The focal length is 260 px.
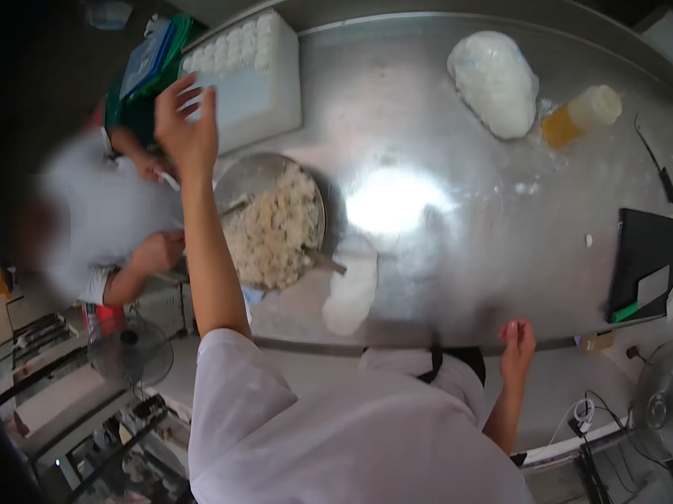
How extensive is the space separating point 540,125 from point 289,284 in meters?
0.645

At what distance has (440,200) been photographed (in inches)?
19.41

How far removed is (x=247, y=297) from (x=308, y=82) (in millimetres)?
569

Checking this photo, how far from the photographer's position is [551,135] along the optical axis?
1.196 feet

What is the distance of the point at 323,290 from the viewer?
1.969 feet

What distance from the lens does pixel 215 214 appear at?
0.320 meters

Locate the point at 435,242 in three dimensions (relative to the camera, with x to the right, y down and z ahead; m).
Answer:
(0.205, -0.020, 0.513)

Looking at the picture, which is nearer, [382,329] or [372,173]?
[372,173]

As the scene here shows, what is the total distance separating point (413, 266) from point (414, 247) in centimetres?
4.2

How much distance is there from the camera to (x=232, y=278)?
13.70 inches

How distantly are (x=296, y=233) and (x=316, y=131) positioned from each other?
245 millimetres

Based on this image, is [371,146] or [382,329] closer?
[371,146]

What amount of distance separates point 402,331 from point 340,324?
5.86 inches

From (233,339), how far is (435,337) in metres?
0.466

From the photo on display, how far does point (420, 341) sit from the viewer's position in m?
0.574

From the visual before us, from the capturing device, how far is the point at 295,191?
0.491m

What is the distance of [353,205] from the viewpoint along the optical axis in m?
0.550

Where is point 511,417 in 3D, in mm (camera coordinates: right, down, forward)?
(303, 296, 311)

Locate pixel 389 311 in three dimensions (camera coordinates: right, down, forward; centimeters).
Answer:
(11.9, 13.5, 56.9)

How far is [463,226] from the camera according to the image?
0.488 metres
